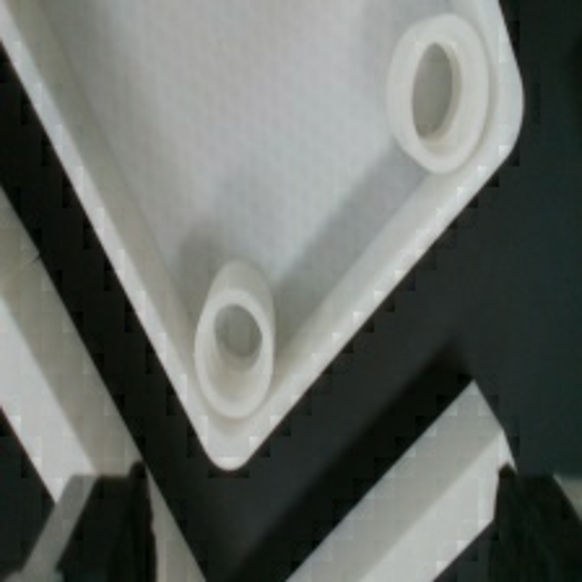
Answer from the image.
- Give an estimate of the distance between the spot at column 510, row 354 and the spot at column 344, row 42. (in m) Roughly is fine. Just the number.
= 0.12
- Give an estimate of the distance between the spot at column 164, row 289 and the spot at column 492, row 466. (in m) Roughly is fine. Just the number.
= 0.16
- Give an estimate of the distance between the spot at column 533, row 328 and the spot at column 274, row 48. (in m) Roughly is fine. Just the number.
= 0.15
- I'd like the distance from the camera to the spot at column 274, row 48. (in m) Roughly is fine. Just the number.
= 0.18
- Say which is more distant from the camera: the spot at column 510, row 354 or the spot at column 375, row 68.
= spot at column 510, row 354
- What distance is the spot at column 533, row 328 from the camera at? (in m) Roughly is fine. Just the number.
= 0.21
